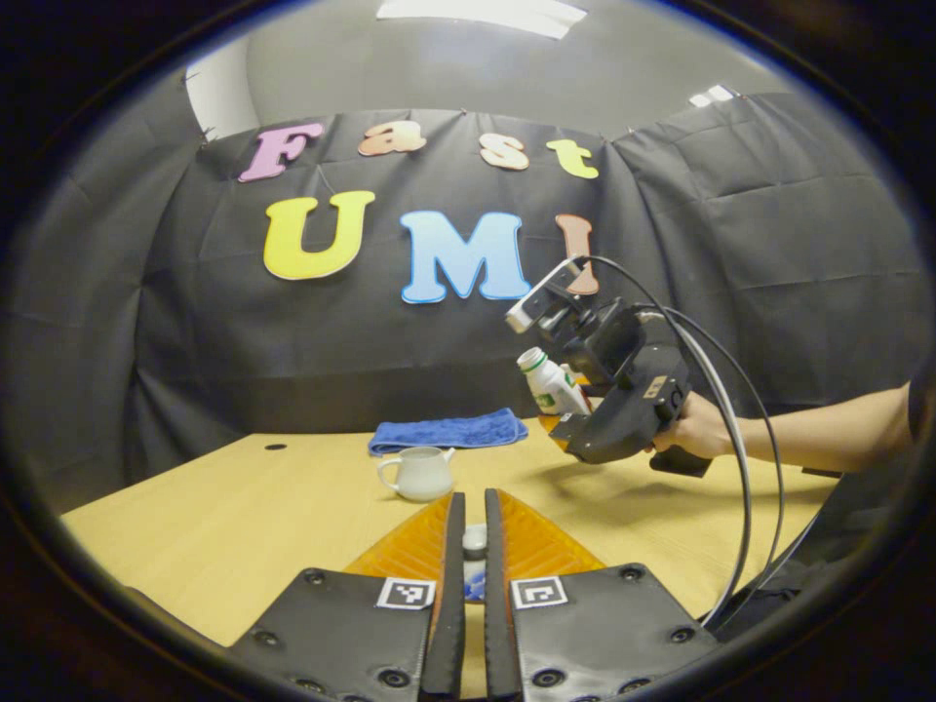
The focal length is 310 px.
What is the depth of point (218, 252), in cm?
71.4
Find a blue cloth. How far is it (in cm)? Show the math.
Pixel: (490, 430)
Edge pixels: (369, 442), (523, 424)
Size in the image = √((523 − 369)² + (442 − 424)²) = 155 px
Physical size ≈ 36.3 cm
Distance from the camera = focal length × physical size ÷ size in the image = 310 × 36.3 ÷ 155 = 72.6 cm
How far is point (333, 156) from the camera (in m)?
0.824
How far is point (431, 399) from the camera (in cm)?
86.7
